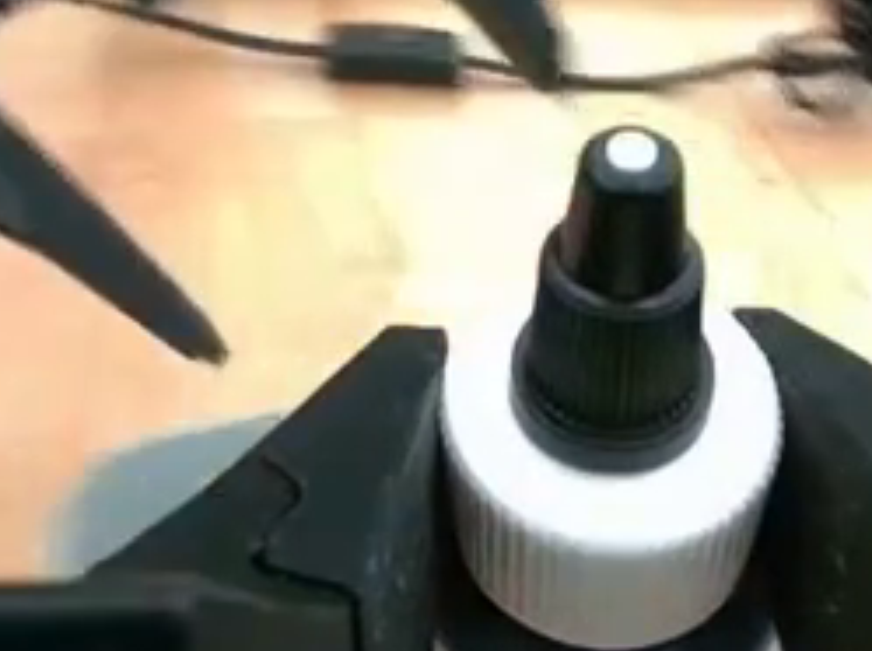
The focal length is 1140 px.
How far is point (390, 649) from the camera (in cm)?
7.4
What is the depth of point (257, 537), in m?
0.064
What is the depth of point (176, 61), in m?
0.463
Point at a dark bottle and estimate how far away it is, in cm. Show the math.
Location: (607, 397)
Opposite edges: (448, 451), (777, 463)
Apparent size = √((777 − 448)² + (463 − 451)²) = 329 px
Physical size ≈ 2.5 cm
Distance = focal length × physical size ÷ apparent size = 1140 × 2.5 ÷ 329 = 8.7 cm
